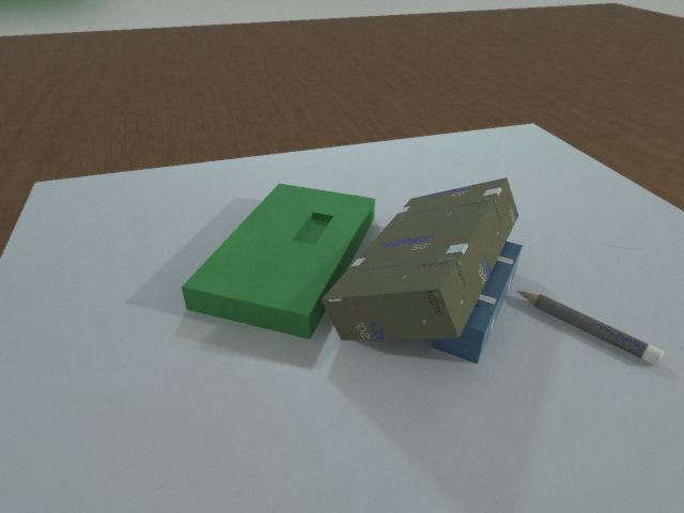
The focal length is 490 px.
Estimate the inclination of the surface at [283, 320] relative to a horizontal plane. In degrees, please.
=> 90
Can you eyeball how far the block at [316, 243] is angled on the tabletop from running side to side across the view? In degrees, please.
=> 72
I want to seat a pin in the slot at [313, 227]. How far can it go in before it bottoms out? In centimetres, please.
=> 0.8
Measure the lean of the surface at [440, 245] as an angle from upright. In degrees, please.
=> 63
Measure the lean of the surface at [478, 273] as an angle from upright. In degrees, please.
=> 27
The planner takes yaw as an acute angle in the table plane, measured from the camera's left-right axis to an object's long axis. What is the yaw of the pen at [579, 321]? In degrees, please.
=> 43
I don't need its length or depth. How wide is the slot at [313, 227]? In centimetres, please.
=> 2.0
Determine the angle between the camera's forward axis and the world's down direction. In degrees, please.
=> 54
